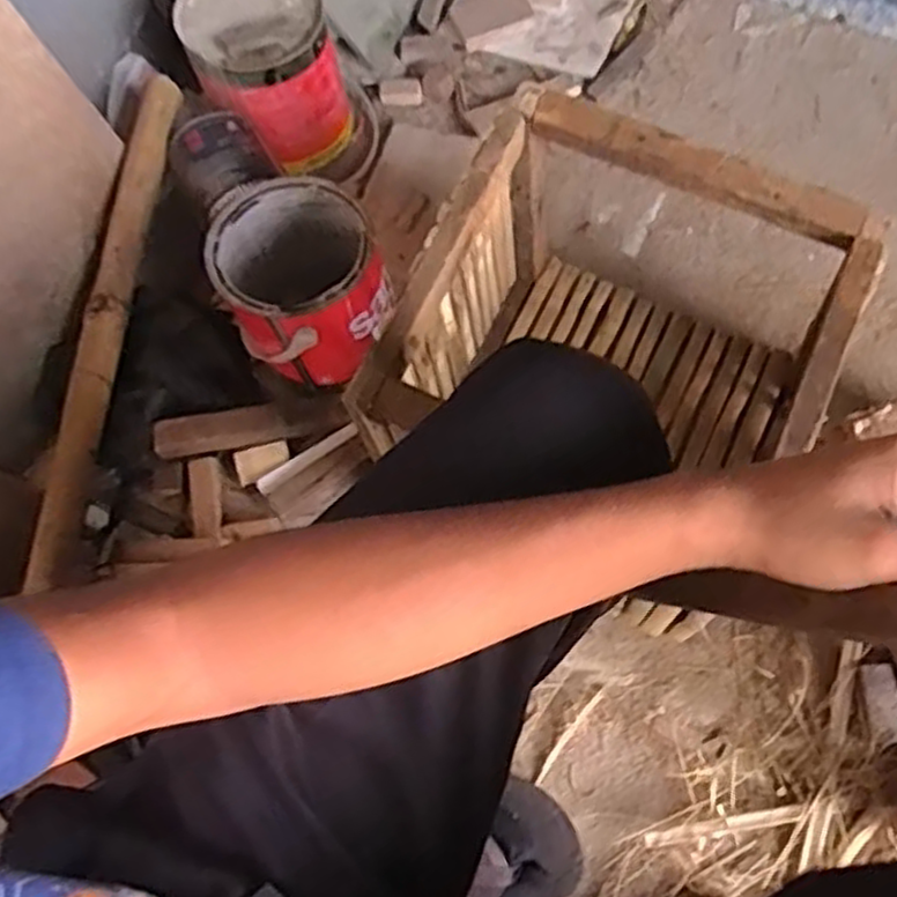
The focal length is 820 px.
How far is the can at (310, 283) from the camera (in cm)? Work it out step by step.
Edges: (298, 177), (298, 385)
True size ≈ 20.4 cm
Size in the image = 385 - 177 = 208 px
Depth = focal length * true size / size in the image = 820 * 20.4 / 208 = 80.4 cm
